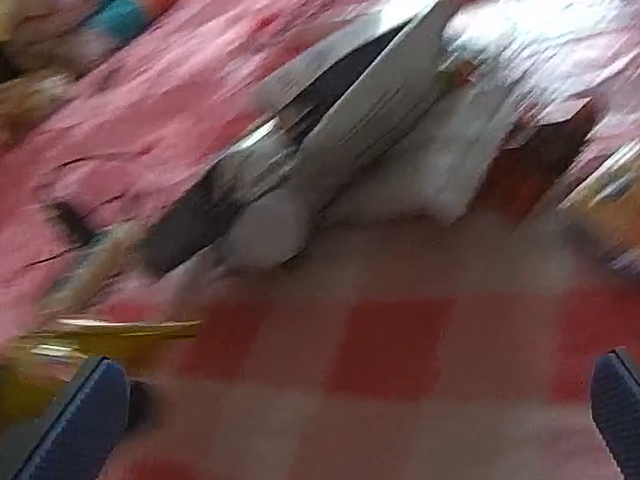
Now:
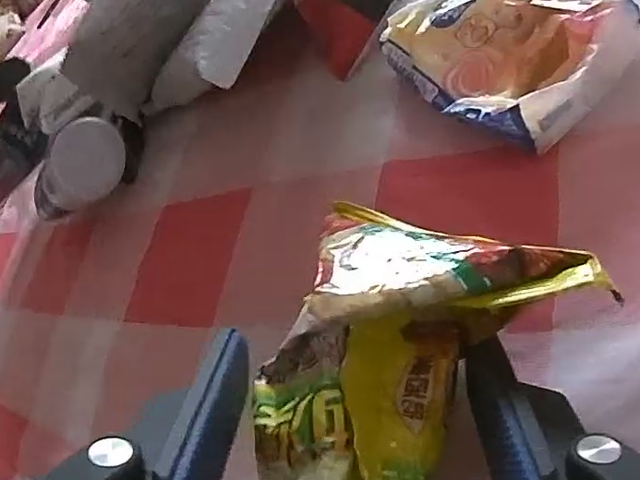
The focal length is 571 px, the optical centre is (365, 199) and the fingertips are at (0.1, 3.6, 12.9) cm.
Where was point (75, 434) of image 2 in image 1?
out of view
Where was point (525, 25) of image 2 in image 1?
out of view
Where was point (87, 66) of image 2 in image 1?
[308, 170]
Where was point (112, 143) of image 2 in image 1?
[299, 239]
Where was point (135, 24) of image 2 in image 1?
[349, 148]
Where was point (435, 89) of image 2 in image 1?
[605, 246]
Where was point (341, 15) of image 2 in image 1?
[520, 178]
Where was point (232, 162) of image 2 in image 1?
[418, 274]
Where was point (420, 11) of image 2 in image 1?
[593, 187]
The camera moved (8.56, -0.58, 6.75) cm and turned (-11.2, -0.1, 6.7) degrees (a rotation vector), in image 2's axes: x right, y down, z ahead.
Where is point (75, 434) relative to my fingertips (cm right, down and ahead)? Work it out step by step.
Match in image 1: out of view, so can't triangulate
Estimated depth ≈ 19.7 cm
Right of the camera ≈ -11.9 cm
Down from the camera ≈ 9.6 cm
Offset = (right, down, depth) − fingertips = (-11.9, 9.6, 19.7) − (0.1, 3.6, 12.9) = (-12.0, 6.0, 6.8) cm
Between the fingers? no
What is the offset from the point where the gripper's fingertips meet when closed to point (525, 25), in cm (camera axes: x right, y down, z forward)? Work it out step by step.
Match in image 1: out of view, so can't triangulate
Estimated depth ≈ 15.9 cm
Right of the camera ≈ 4.7 cm
Down from the camera ≈ -5.2 cm
Offset = (right, down, depth) − fingertips = (4.7, -5.2, 15.9) − (0.1, 3.6, 12.9) = (4.6, -8.8, 3.0) cm
Between the fingers? no
